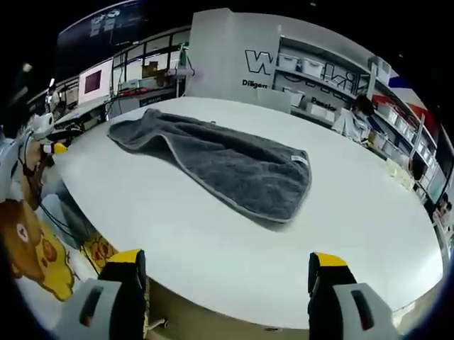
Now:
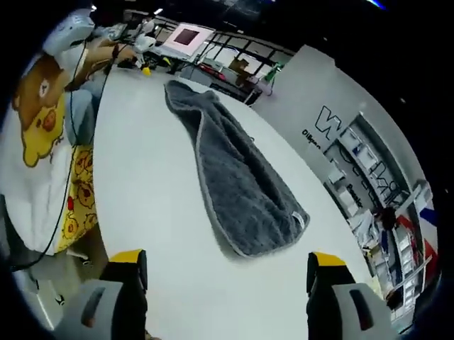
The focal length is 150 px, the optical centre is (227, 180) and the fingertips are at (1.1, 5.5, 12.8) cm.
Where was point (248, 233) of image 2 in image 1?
[275, 201]
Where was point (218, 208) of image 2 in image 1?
[242, 201]
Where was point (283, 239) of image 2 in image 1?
[301, 184]
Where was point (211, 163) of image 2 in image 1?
[204, 171]
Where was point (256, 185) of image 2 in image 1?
[250, 159]
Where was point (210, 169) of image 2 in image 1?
[208, 176]
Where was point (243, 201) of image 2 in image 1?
[252, 180]
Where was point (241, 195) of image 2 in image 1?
[247, 177]
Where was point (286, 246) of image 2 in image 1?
[307, 188]
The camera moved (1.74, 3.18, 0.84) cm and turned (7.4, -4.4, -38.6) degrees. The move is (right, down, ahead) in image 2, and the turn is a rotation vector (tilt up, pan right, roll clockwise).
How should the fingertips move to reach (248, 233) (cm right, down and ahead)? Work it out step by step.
In image 1: (275, 201)
Lens distortion: small
Corrected for the turn = (275, 201) rotated by (-7.4, 4.4, 38.6) degrees = (257, 252)
Shift in y = 252 - 233 = 19 px
Pixels from centre = 252 - 180 = 72 px
Depth = (focal length * move down - pixels from centre * move ahead) / shift = (150 * 3.18 - 72 * 0.84) / 19 = (477 - 60.48) / 19 = 416.52 / 19 = 21.9 cm
Right of the camera ≈ 3.2 cm
Down from the camera ≈ 8.1 cm
From the fingertips = (right, down, depth) - fingertips = (3.2, 8.1, 21.9) - (1.1, 5.5, 12.8) = (2.1, 2.6, 9.1) cm
Would the fingertips close on that exact spot? no
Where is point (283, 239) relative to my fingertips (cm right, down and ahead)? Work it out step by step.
In image 1: (301, 184)
Lens distortion: small
Corrected for the turn = (301, 184) rotated by (-7.4, 4.4, 38.6) degrees = (291, 256)
Shift in y = 256 - 239 = 17 px
Pixels from centre = 256 - 180 = 76 px
Depth = (focal length * move down - pixels from centre * move ahead) / shift = (150 * 3.18 - 76 * 0.84) / 17 = (477 - 63.84) / 17 = 413.16 / 17 = 24.3 cm
Right of the camera ≈ 10.1 cm
Down from the camera ≈ 10.5 cm
From the fingertips = (right, down, depth) - fingertips = (10.1, 10.5, 24.3) - (1.1, 5.5, 12.8) = (9.0, 5.0, 11.5) cm
Would the fingertips close on that exact spot? no
